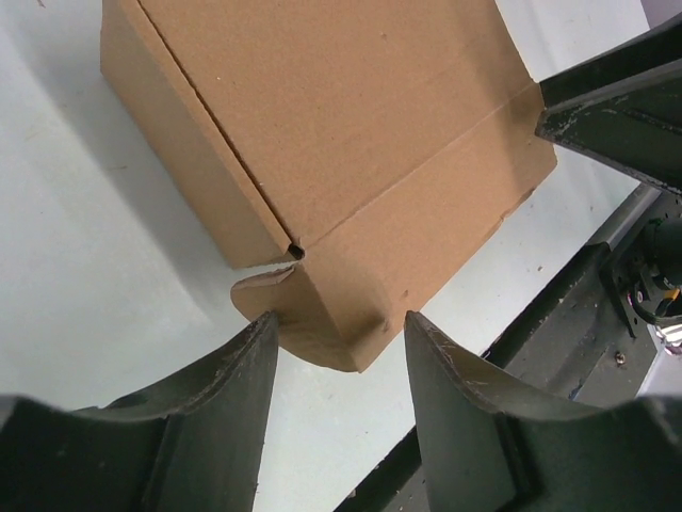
Distance, the point at (221, 286) to the point at (153, 418)? Give it in mm. No need to be exact. Say it as you would aloud.

one hundred twelve millimetres

How far away does the point at (323, 419) sit from the point where this was shot? Give it in mm. No need to be exact. Say it as you would aloud.

one hundred ninety-two millimetres

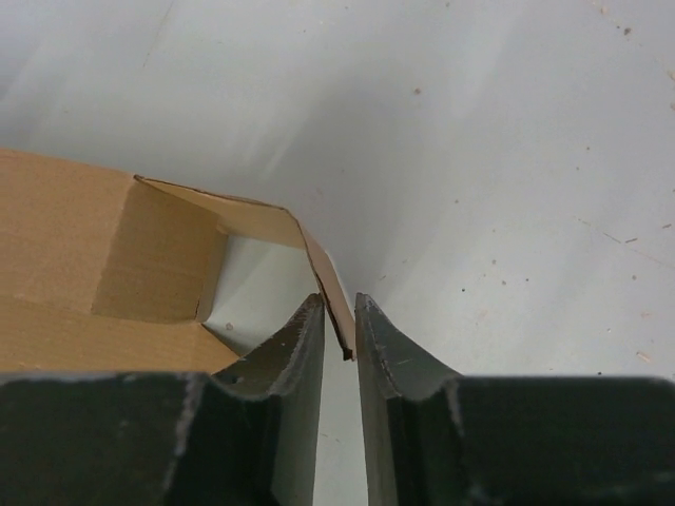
Distance, the point at (291, 311) to the point at (294, 86)? Give it in mm. No need to be exact. Say it as you would aloud.

one hundred twenty-seven millimetres

How far away does the point at (350, 146) sit from the point where this was shot? Give it in mm. No need to be exact. Say it as you would aloud.

two hundred twenty-six millimetres

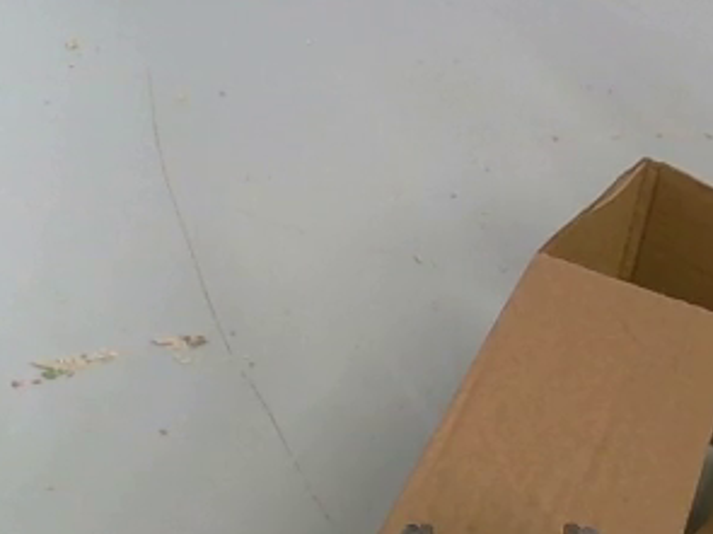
Distance, the point at (175, 281) to the point at (230, 511)? Give it in mm. No need to be exact. Say it as you would aloud.

one hundred two millimetres

How far away does the point at (590, 356) sit from the point where this was shot? Give it in mm. No need to be exact. Say it as you would aloud.

one hundred eighty-six millimetres

